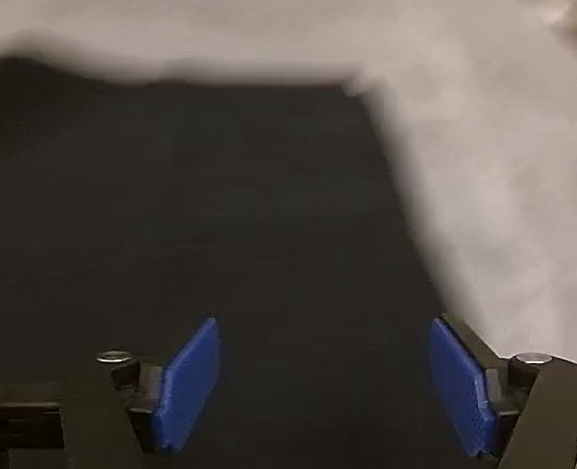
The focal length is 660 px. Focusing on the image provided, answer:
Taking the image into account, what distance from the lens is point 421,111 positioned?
298 millimetres

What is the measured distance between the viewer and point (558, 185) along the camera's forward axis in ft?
0.875

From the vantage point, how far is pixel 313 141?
273mm

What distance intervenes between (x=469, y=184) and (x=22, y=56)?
0.222 metres

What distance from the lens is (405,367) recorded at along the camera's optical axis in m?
0.187

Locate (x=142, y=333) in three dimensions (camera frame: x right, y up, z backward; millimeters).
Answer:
(-44, -30, -198)

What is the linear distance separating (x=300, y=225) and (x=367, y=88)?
0.102 metres

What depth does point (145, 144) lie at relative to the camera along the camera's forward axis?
0.867ft

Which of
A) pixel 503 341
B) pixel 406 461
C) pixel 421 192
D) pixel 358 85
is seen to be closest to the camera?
pixel 406 461

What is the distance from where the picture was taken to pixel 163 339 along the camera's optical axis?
197mm

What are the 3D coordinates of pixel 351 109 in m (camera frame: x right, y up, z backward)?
(0.028, 0.056, -0.292)

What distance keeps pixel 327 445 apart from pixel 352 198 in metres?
0.115

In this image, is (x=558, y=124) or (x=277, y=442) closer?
(x=277, y=442)

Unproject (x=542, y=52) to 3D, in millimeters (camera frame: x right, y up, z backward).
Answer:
(147, 105, -355)

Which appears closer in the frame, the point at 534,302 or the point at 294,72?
the point at 534,302

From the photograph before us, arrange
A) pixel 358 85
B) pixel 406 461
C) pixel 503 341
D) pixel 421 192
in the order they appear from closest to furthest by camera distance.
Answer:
pixel 406 461, pixel 503 341, pixel 421 192, pixel 358 85

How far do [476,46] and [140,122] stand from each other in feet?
0.639

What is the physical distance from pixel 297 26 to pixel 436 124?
10.4 cm

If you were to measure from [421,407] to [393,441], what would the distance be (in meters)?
0.013

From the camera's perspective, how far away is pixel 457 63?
335 mm

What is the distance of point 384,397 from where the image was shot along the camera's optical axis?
17.2 centimetres

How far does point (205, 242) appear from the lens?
228mm

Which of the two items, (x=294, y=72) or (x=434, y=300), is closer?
(x=434, y=300)
